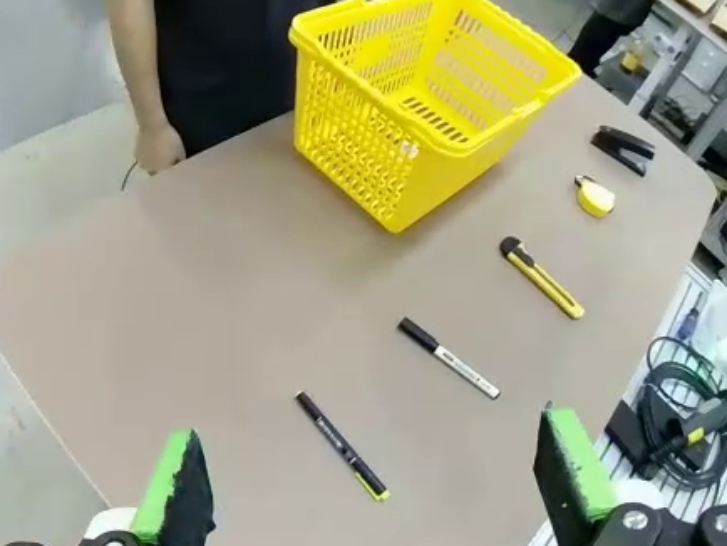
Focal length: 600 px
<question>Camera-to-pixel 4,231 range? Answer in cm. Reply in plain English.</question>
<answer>Pixel 4,231 sits about 154.8 cm away.</answer>
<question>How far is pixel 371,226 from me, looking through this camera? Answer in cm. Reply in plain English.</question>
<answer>75.0 cm from the camera.</answer>
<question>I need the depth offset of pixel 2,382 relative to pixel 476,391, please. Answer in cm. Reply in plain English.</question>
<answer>It's 66.3 cm deeper.</answer>
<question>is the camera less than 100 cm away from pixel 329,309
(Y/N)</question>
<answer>Y</answer>
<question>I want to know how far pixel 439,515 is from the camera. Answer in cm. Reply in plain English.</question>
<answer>It's roughly 55.8 cm from the lens.</answer>
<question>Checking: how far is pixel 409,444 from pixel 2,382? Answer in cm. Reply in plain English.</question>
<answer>Best guess: 120.4 cm.</answer>
